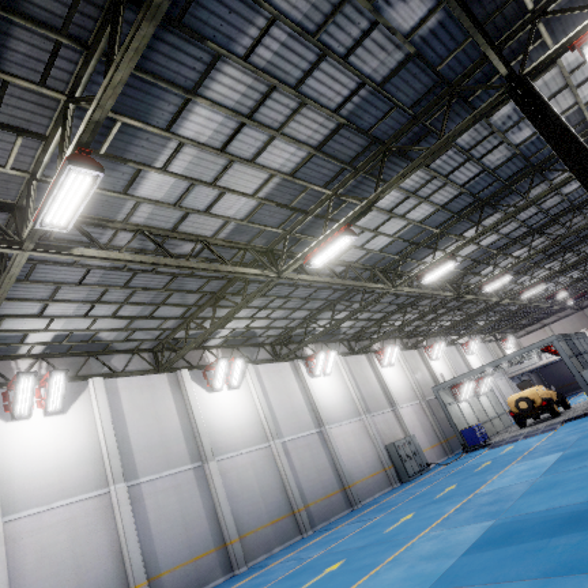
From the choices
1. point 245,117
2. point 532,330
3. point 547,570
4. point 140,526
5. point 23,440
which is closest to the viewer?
point 547,570

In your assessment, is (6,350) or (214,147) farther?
(6,350)

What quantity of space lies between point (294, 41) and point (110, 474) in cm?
1376

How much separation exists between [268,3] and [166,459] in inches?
584

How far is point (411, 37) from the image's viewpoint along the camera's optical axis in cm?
892

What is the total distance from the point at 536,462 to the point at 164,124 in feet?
55.9

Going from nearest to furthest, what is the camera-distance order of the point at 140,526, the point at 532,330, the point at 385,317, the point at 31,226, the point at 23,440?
the point at 31,226 < the point at 23,440 < the point at 140,526 < the point at 385,317 < the point at 532,330

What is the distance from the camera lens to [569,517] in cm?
922

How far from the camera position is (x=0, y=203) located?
8076 mm

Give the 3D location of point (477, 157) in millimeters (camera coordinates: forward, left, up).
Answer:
(14490, -5589, 4267)

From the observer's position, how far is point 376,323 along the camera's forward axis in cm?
2874

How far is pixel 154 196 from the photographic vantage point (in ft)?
32.5

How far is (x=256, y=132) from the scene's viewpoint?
31.2 ft

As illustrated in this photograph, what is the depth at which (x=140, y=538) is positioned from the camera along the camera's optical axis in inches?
547

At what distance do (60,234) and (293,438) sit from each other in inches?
610

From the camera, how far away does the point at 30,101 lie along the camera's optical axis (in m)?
6.69

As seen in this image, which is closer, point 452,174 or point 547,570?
point 547,570

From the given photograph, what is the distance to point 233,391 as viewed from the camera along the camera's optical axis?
20.3 meters

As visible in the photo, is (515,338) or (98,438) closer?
(98,438)

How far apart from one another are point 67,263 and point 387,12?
9033 mm

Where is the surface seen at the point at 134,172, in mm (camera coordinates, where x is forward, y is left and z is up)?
(8981, 3449, 2605)

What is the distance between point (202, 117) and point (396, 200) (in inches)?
326

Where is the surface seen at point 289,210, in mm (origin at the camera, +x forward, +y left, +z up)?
(12819, 216, 2440)
